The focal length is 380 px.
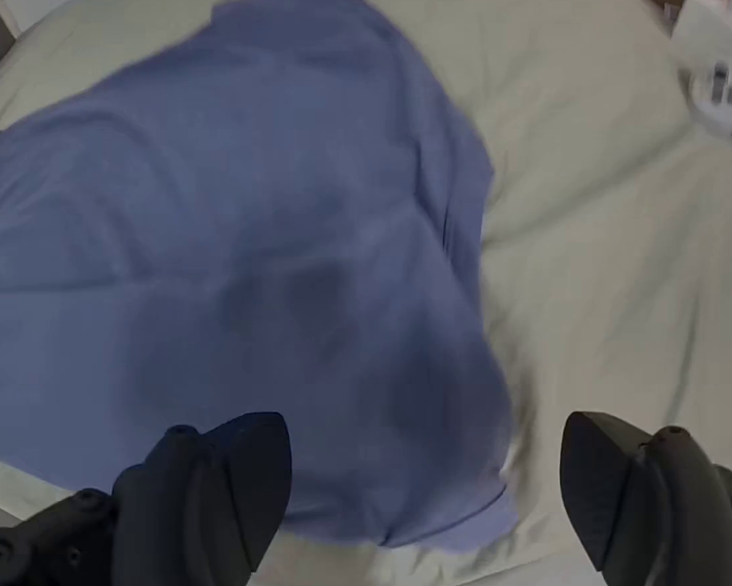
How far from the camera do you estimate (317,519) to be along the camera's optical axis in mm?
145

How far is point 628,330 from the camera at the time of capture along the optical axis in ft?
0.498

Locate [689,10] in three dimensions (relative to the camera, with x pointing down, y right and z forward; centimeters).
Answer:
(-28.5, 32.1, 20.6)

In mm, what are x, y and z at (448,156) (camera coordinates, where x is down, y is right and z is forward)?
(-77, 46, 200)

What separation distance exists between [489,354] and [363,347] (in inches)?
2.20

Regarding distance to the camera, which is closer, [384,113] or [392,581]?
[392,581]

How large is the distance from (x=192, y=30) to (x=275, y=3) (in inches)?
3.69

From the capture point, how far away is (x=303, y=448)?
0.511ft

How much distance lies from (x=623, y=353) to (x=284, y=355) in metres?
0.159

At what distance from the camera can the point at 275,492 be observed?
0.366ft

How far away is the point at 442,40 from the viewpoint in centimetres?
25.0

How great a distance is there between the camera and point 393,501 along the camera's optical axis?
5.67 inches

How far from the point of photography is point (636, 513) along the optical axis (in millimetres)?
64

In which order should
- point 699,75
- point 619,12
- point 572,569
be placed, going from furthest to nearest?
point 619,12 > point 699,75 > point 572,569

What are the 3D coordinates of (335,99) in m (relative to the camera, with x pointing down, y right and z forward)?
(-0.127, -0.024, 0.228)

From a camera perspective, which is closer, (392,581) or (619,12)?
(392,581)

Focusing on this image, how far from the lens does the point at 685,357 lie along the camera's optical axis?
5.57 inches

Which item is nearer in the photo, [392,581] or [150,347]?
[392,581]

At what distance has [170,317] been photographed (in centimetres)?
22.1

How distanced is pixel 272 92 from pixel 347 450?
0.231m

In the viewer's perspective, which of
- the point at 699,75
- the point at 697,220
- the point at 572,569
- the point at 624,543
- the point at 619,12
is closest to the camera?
the point at 624,543

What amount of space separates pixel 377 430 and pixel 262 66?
0.265 metres

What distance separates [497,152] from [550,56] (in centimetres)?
13.0
